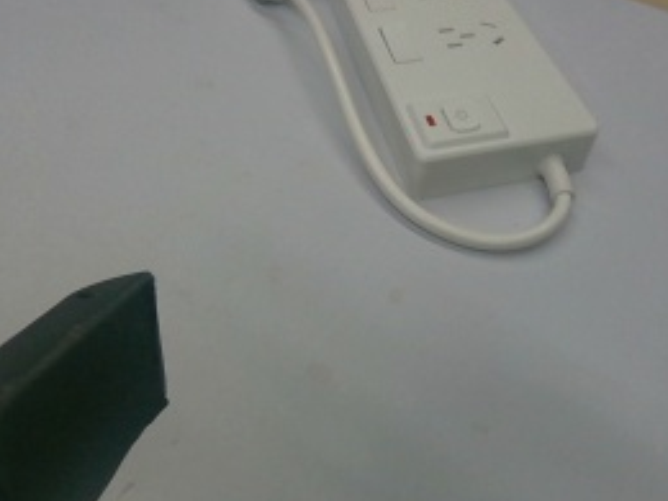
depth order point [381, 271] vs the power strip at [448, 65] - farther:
The power strip at [448, 65].
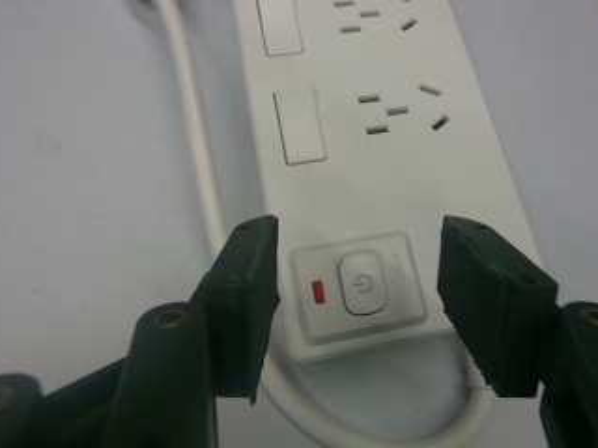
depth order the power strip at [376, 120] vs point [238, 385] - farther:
The power strip at [376, 120].
